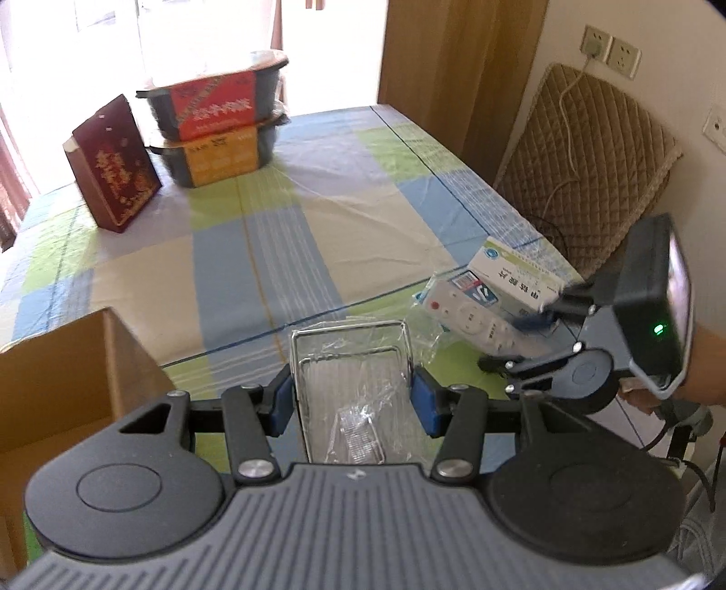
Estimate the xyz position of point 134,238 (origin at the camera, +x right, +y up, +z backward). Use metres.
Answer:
(-0.296, 0.069, -0.380)

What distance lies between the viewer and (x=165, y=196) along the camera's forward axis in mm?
435

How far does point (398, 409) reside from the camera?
0.129 meters

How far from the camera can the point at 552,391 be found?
0.629 feet

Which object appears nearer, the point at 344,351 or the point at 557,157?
the point at 344,351

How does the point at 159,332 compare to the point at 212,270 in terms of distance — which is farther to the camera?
the point at 212,270

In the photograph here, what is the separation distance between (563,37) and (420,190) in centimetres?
72.0

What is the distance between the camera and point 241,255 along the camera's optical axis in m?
0.375

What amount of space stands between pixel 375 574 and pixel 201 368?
0.291 meters

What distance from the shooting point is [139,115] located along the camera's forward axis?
0.361m

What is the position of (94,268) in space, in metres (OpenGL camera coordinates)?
(-0.340, 0.027, -0.343)

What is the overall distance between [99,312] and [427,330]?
28.3 centimetres

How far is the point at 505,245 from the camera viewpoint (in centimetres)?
38.1

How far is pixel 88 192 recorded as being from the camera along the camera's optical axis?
0.327 m

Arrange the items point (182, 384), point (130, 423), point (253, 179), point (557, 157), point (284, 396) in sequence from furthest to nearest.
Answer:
point (557, 157)
point (253, 179)
point (182, 384)
point (284, 396)
point (130, 423)

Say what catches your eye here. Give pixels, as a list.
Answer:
- open cardboard box (68,372)
- plastic-wrapped wire rack (352,363)

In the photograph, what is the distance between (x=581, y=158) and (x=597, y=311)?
675 millimetres

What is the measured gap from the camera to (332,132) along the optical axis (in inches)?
22.49
